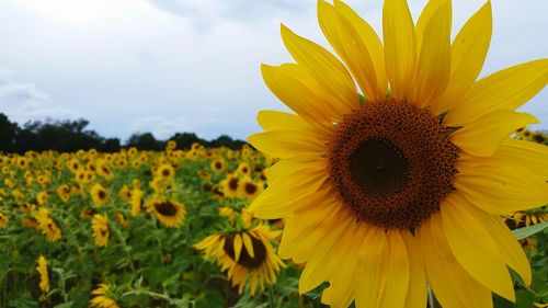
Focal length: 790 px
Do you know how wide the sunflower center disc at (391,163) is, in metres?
0.095 m

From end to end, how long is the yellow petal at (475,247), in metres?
0.084 m

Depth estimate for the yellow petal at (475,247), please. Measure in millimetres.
547 mm

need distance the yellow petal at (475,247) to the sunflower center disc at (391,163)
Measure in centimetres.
8.7 cm

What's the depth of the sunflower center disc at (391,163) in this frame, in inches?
23.2 in

